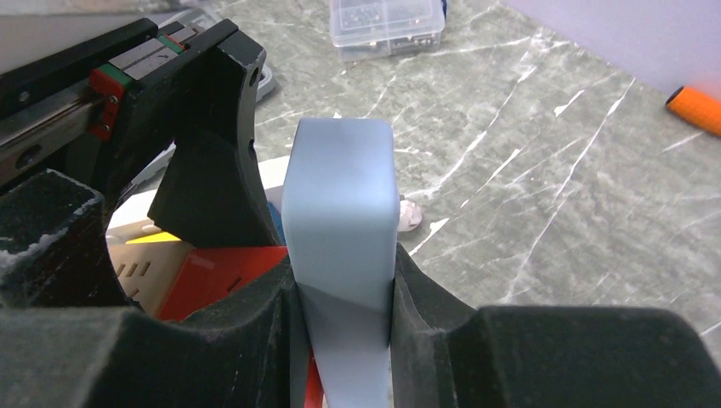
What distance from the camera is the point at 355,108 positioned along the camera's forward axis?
44.3cm

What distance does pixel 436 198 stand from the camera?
1.265ft

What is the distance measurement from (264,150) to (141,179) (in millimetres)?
149

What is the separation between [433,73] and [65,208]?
0.438m

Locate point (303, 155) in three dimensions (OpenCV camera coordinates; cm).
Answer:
(-1.6, -1.2, 9.6)

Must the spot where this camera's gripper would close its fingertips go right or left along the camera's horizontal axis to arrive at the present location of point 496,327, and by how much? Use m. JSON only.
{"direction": "right", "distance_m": 0.019}

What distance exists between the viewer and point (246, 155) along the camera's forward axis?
148 millimetres

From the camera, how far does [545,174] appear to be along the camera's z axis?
381 millimetres

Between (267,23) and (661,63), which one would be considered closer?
(661,63)

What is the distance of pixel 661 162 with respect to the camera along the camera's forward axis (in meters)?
0.371

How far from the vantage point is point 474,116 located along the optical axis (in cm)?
41.9

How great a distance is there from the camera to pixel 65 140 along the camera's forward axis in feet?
0.279

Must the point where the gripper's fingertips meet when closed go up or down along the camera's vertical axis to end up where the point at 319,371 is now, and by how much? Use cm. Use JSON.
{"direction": "down", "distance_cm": 4.4}

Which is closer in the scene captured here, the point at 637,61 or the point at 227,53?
the point at 227,53

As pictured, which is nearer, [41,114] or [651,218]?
[41,114]

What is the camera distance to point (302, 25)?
20.02 inches

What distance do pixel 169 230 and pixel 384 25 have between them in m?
0.369

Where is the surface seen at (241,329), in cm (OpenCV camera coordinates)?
(-2.2, 2.2, 6.4)

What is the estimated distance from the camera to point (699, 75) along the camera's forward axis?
0.365 m

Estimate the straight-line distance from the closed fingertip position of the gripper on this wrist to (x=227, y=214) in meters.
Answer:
0.057

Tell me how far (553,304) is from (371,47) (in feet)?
1.158

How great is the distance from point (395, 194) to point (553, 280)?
308 mm

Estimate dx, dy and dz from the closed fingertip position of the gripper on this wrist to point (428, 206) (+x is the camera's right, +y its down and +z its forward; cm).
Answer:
(6.9, -1.4, 23.4)

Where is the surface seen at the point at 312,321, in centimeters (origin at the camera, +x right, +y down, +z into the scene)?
(-1.7, 3.7, 11.6)

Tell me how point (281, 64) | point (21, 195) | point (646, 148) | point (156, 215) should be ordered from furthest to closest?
point (281, 64)
point (646, 148)
point (156, 215)
point (21, 195)

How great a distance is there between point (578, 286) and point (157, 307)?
33.8cm

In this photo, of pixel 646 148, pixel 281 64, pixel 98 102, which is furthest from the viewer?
pixel 281 64
